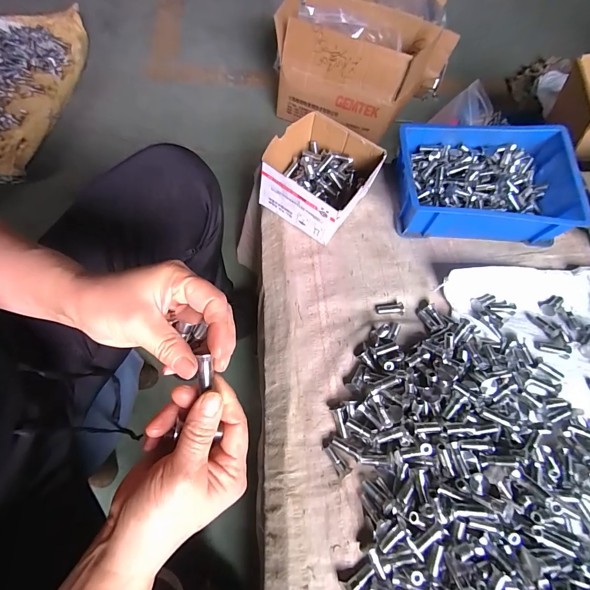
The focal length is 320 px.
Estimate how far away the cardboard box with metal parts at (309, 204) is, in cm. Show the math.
Edge pixels: (345, 127), (284, 220)
Actual size: about 16.8 cm
Apparent size = sqrt((345 - 284)^2 + (220 - 127)^2) = 111 px
Depth = focal length * actual size / apparent size = 320 * 16.8 / 111 = 48.4 cm
